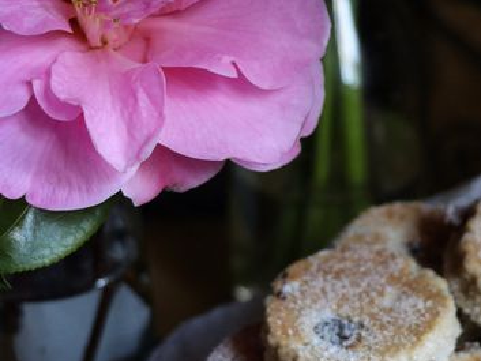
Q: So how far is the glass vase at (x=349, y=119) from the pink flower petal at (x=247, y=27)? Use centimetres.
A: Approximately 16.2 centimetres.
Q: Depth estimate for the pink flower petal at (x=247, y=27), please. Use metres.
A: Approximately 0.527 metres.
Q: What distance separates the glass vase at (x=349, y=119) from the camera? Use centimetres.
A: Approximately 68.5 centimetres.
